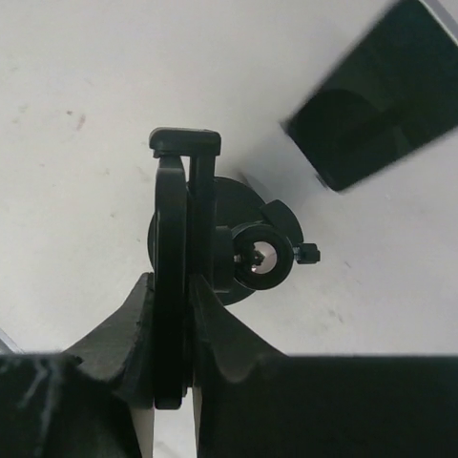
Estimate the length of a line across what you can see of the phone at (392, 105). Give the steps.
True size: about 6.7 cm
Endpoints: (348, 53), (424, 144)
Size in the image = sqrt((424 - 348)^2 + (144 - 53)^2) = 119 px
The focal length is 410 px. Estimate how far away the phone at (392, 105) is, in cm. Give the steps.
Depth = focal length * true size / size in the image = 410 * 6.7 / 119 = 23.1 cm
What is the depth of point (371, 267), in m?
0.36
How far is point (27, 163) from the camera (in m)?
0.43
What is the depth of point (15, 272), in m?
0.44
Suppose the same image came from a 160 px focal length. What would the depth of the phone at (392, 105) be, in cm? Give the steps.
Depth = focal length * true size / size in the image = 160 * 6.7 / 119 = 9.0 cm
